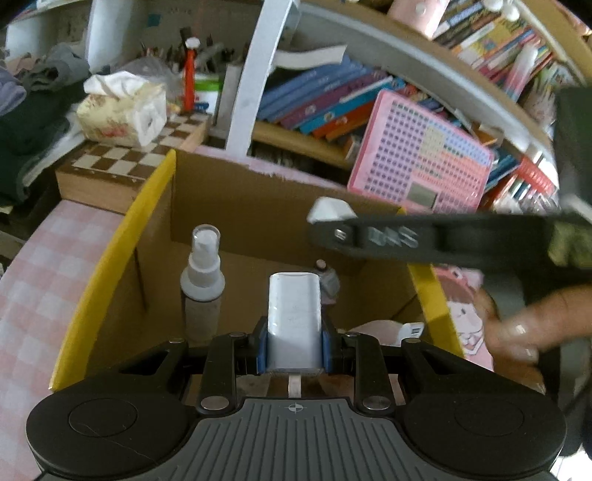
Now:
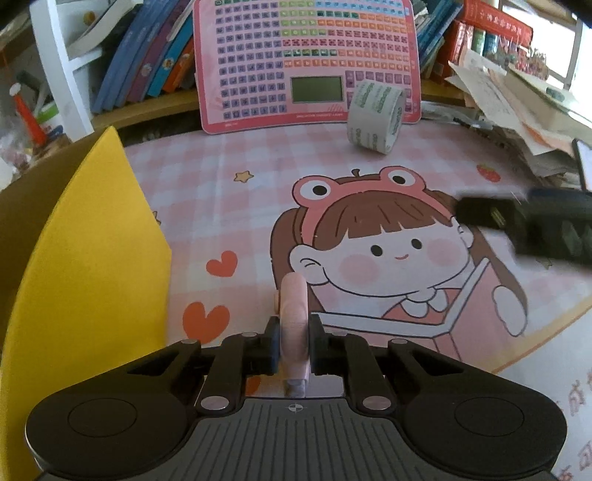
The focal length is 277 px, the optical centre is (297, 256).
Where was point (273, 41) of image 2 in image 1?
[413, 152]
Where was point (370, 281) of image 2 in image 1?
hidden
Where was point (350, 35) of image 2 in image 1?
[454, 168]
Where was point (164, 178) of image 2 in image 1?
hidden
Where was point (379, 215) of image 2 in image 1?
[448, 291]
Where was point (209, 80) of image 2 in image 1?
[367, 157]
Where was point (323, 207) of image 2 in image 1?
hidden
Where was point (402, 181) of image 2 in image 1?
[457, 276]
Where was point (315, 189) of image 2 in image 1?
hidden
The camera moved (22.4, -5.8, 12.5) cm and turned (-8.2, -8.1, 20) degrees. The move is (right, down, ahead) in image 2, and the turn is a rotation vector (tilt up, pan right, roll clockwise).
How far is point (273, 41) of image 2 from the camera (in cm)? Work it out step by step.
Match in image 1: (413, 152)
Lens distortion: too large to triangulate
Depth by eye ≈ 28.0 cm
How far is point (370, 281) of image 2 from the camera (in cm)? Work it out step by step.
Match in image 1: hidden, so can't triangulate
Depth by eye ≈ 19.4 cm
